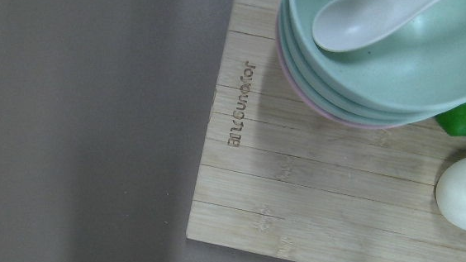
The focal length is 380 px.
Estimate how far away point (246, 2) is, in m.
0.311
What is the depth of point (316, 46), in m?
0.251
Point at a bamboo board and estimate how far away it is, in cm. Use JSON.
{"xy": [297, 186], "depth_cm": 31.8}
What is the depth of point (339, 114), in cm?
24.2
